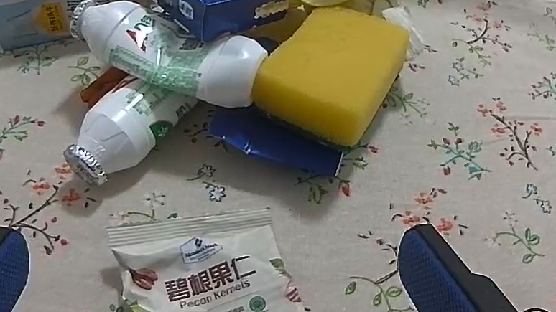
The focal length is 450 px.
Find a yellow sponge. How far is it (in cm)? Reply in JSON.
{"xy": [327, 79], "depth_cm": 21.1}
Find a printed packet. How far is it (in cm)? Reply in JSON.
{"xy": [215, 306], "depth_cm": 18.1}
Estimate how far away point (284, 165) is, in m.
0.218
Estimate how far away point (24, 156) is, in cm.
24.4
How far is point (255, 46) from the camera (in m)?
0.223
